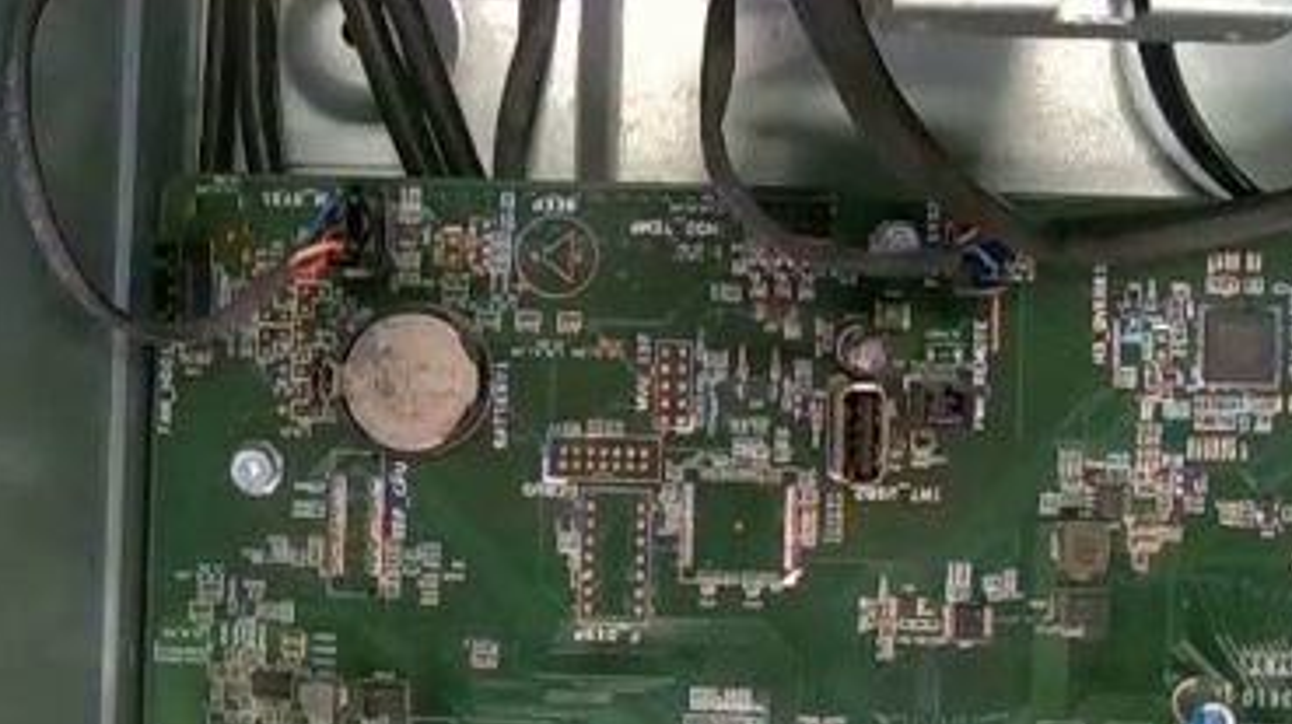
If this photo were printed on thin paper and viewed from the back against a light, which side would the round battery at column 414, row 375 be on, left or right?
Right.

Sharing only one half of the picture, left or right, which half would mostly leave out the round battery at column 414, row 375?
Right.

